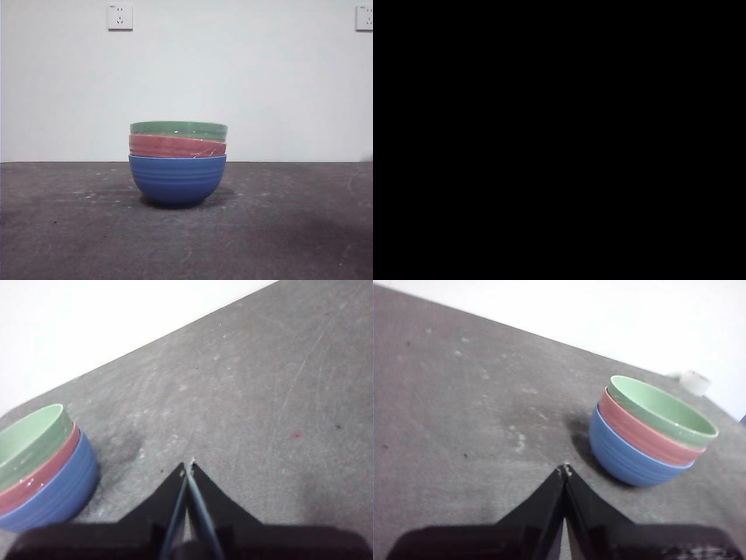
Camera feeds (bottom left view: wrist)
Checking: how far is the spot at [353, 555] from the red bowl at [37, 481]? [cm]
Answer: about 29.9 centimeters
Nearer to camera: the spot at [91, 407], or the red bowl at [37, 481]?
Answer: the red bowl at [37, 481]
What is the depth value of the spot at [6, 443]? [cm]
Answer: about 38.5 centimeters
Between the spot at [137, 420] and the spot at [118, 297], which is at greater depth?
Answer: the spot at [118, 297]
Is it the case that the spot at [320, 282] lies farther from the camera than the spot at [169, 487]?
Answer: yes
